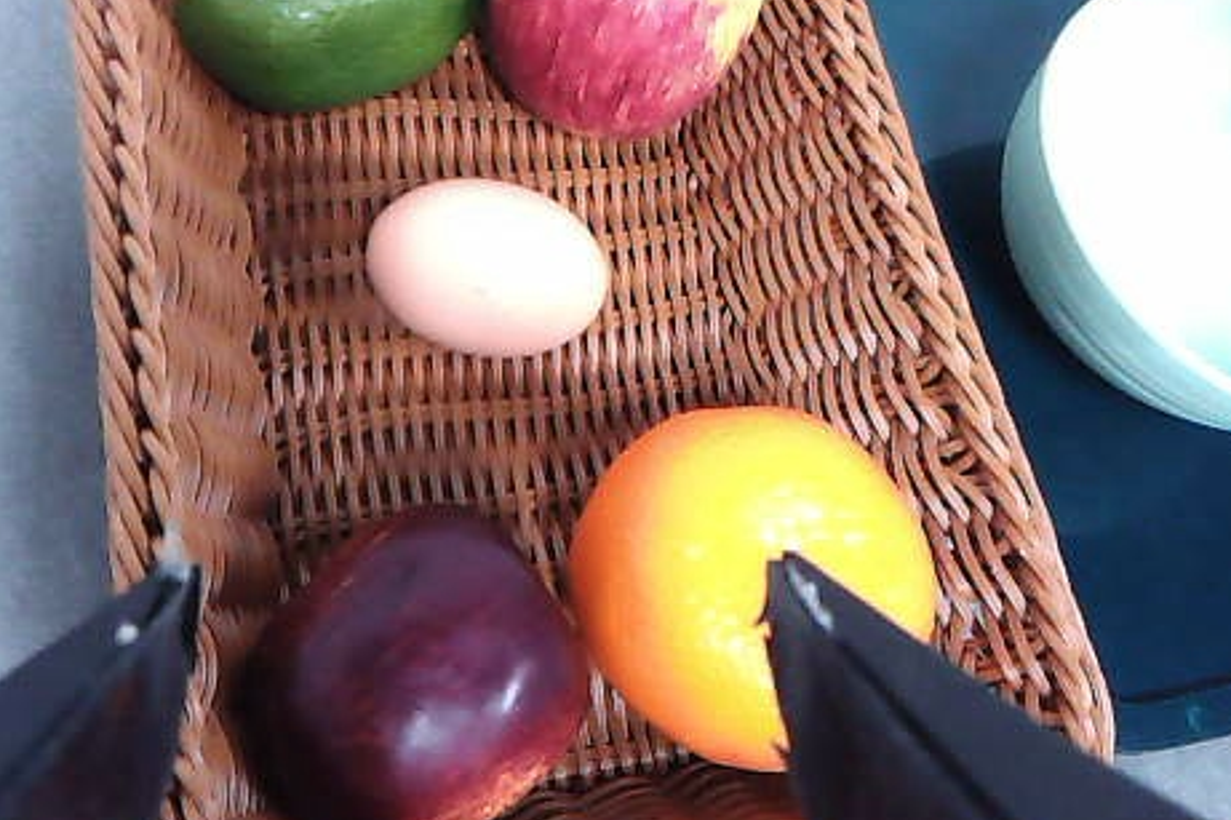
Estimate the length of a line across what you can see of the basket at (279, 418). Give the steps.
Real size: about 19.8 cm
Opposite edges: (98, 366), (964, 299)
Size in the image = sqrt((964 - 98)^2 + (366 - 299)^2) = 869 px
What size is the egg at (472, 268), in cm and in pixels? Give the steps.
Real size: about 5.9 cm
Opposite edges: (367, 268), (607, 268)
Size in the image = 607 - 367 = 240 px
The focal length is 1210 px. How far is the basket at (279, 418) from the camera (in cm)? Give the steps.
Depth = focal length * real size / size in the image = 1210 * 19.8 / 869 = 27.6 cm
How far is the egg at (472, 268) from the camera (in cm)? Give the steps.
Depth = focal length * real size / size in the image = 1210 * 5.9 / 240 = 29.7 cm
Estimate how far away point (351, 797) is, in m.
0.23
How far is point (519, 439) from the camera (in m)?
0.31
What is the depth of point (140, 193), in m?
0.26
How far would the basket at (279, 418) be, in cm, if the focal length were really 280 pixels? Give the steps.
Depth = focal length * real size / size in the image = 280 * 19.8 / 869 = 6.4 cm
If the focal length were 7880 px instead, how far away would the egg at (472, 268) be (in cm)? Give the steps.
Depth = focal length * real size / size in the image = 7880 * 5.9 / 240 = 193.7 cm
